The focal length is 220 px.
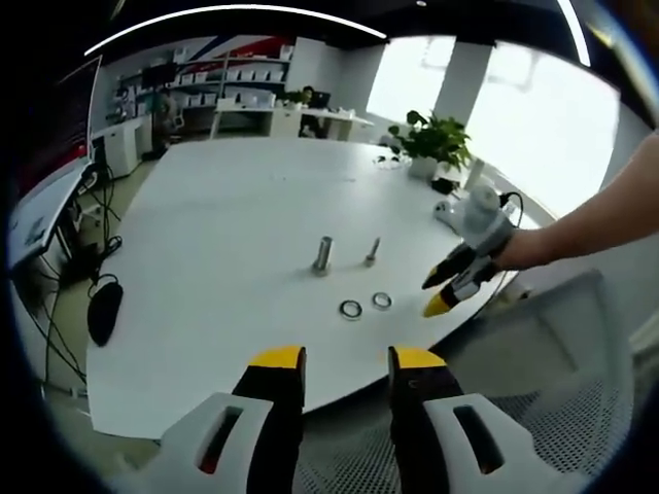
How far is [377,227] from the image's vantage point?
0.53m

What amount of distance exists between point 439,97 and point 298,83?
10.501 ft

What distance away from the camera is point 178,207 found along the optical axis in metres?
0.41

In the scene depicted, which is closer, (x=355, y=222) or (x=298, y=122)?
(x=355, y=222)

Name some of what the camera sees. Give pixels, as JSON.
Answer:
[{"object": "bare forearm", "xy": [592, 221]}]

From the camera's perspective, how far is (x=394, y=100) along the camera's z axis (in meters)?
3.15

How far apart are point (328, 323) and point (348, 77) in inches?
209.56

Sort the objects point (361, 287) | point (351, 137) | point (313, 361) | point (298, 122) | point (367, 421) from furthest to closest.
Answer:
1. point (351, 137)
2. point (298, 122)
3. point (361, 287)
4. point (313, 361)
5. point (367, 421)

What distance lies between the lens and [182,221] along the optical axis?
0.38 meters

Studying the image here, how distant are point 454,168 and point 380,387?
113.6 cm

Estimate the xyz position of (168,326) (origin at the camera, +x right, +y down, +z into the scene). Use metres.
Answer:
(-0.245, 0.105, 0.218)

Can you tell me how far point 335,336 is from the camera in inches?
11.33

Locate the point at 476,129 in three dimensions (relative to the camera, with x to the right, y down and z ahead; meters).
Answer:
(1.677, -1.551, 2.077)

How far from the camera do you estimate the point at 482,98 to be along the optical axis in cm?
183.4

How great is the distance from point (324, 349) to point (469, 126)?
3.04 metres

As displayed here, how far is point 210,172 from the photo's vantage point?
57.8 centimetres

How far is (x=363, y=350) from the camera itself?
0.917 ft

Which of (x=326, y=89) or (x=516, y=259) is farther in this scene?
(x=326, y=89)
